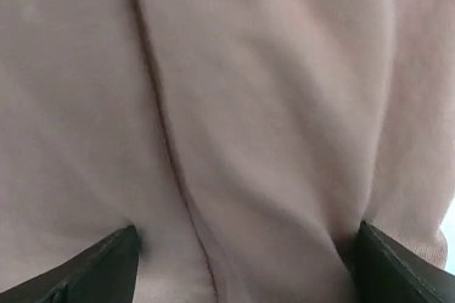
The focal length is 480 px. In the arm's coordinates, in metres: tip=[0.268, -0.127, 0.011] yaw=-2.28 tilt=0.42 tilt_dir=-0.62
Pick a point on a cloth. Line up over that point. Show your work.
Cloth: pixel (220, 67)
Where the gripper would land: (244, 237)
Error right in the image ≈ -0.007 m
Error up in the image ≈ 0.054 m
Image right, in the arm's axes = (cos(yaw), sin(yaw)) = (cos(-2.28), sin(-2.28)) = (-0.651, -0.759)
Image up, in the arm's axes = (-sin(yaw), cos(yaw)) = (0.759, -0.651)
Move = error right × image right + error up × image up = -0.007 × (-0.651, -0.759) + 0.054 × (0.759, -0.651) = (0.046, -0.030) m
Goal = tip + move = (0.268, -0.127) + (0.046, -0.030) = (0.314, -0.157) m
Distance to move = √(0.046² + (-0.030)²) = 0.055 m
Lined up before moving (within 0.02 m)? 0.055 ≥ 0.02, so no
